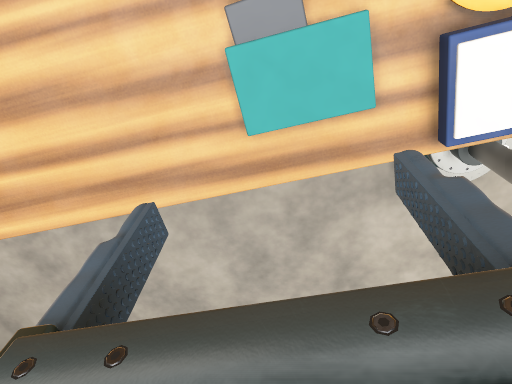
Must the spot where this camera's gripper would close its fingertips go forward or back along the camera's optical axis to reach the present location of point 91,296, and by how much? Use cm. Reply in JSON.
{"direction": "back", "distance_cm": 4.9}

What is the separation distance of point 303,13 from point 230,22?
0.059 metres

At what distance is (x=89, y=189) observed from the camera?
352mm

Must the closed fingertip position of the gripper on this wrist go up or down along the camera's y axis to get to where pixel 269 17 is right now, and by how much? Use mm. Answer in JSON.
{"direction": "up", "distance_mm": 144}

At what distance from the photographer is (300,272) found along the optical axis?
1373mm

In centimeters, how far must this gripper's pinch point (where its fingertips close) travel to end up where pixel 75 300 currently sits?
8.8

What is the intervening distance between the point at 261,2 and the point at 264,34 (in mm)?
23

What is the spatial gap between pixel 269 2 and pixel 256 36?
0.026 metres

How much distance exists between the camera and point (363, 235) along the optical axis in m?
1.270

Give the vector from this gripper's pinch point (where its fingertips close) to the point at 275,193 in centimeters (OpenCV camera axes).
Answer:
(6.5, 0.3, 104.5)

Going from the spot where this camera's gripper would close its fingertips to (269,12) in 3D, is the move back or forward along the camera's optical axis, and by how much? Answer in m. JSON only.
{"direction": "forward", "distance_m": 0.108}

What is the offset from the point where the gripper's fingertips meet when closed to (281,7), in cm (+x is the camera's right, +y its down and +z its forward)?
(1.3, -15.0, 10.6)

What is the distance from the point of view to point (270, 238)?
1296mm

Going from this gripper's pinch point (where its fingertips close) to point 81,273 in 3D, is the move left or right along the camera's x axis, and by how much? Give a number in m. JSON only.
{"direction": "left", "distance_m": 0.070}

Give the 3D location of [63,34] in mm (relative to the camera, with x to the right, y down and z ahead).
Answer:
(-166, -136, 280)

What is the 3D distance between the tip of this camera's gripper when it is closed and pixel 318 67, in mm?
171

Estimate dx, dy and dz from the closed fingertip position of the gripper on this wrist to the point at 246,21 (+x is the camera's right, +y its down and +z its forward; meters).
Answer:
(-0.015, -0.141, 0.112)

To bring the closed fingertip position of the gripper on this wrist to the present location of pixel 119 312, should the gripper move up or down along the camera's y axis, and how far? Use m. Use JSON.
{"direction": "down", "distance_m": 0.040}

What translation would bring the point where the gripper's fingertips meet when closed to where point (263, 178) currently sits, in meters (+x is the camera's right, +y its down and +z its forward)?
(0.000, -0.016, 0.184)

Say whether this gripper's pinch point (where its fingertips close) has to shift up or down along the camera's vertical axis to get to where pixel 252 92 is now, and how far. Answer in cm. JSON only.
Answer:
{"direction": "up", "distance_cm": 9.1}
